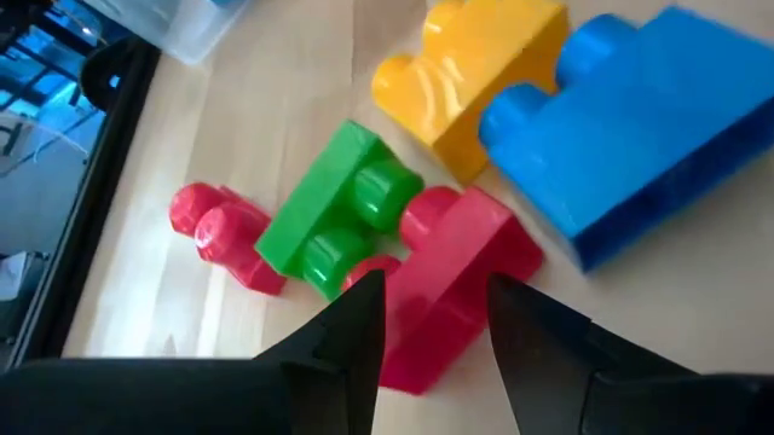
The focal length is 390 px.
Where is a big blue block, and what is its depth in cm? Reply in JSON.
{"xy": [640, 127], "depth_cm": 10.0}
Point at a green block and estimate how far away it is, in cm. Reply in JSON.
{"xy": [333, 218], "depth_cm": 14.8}
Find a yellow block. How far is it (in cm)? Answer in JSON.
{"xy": [466, 67], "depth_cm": 13.8}
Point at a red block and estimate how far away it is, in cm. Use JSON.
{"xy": [454, 284], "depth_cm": 11.2}
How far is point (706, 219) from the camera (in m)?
0.111
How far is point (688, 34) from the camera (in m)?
0.103
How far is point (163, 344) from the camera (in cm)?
21.4
